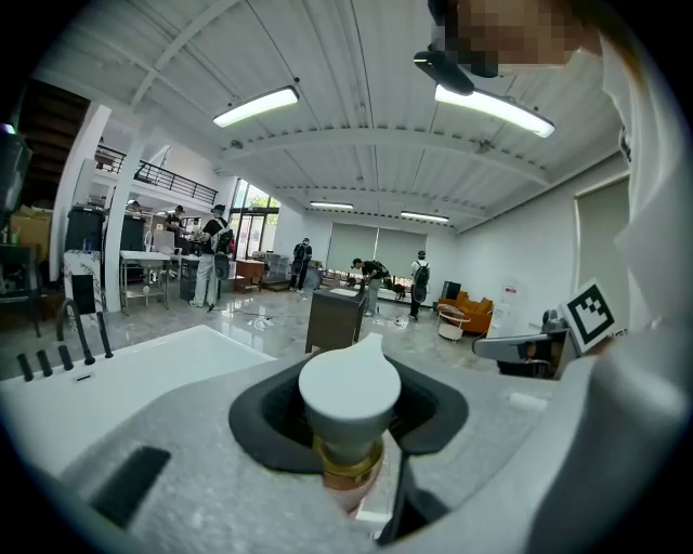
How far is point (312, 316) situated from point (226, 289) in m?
3.02

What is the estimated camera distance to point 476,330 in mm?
2730

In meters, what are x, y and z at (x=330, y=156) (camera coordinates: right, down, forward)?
(-0.262, -2.045, 2.545)

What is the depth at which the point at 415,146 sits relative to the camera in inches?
65.47

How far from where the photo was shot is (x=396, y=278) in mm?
5439

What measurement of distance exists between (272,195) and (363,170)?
270.7 centimetres

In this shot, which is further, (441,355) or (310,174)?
(310,174)

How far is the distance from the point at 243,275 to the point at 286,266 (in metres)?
2.18

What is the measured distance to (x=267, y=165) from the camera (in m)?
2.94

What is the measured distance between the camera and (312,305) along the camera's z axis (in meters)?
1.56

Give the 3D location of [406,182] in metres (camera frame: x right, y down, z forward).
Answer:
(1.240, -1.813, 2.970)

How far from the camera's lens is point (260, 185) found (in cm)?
354.4

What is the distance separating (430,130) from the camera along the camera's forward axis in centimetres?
152.0

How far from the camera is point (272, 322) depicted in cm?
234.2

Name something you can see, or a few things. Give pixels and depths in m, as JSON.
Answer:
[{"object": "dark cabinet", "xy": [335, 320], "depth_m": 1.522}]

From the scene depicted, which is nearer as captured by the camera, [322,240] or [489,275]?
[489,275]

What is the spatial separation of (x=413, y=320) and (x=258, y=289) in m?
4.03

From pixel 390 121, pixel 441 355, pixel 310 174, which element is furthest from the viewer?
pixel 310 174
